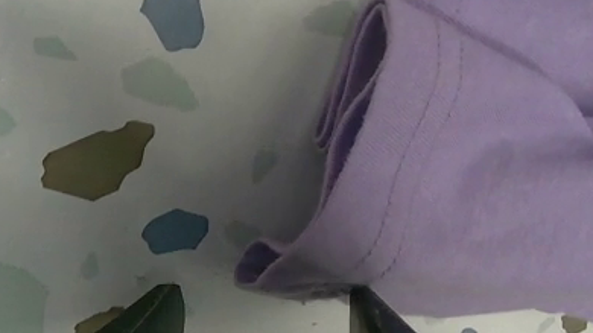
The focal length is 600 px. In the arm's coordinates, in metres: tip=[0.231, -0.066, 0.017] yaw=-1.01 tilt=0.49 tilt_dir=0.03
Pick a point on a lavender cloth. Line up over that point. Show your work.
Lavender cloth: pixel (546, 134)
Going straight down, the gripper lands at: (261, 291)
Gap right in the picture ≈ 0.071 m
Gap up in the picture ≈ 0.038 m
Picture right, in the arm's axes = (cos(yaw), sin(yaw)) = (cos(-1.01), sin(-1.01)) = (0.532, -0.847)
Picture up, in the arm's axes = (-sin(yaw), cos(yaw)) = (0.847, 0.532)
Move = gap right * picture right + gap up * picture up = 0.071 * (0.532, -0.847) + 0.038 * (0.847, 0.532) = (0.070, -0.040) m
New position = tip + move = (0.231, -0.066) + (0.070, -0.040) = (0.301, -0.106) m
Length of the move = sqrt(0.070^2 + (-0.040)^2) = 0.081 m
Lined up before the move (within 0.02 m)? 0.081 >= 0.02, so no
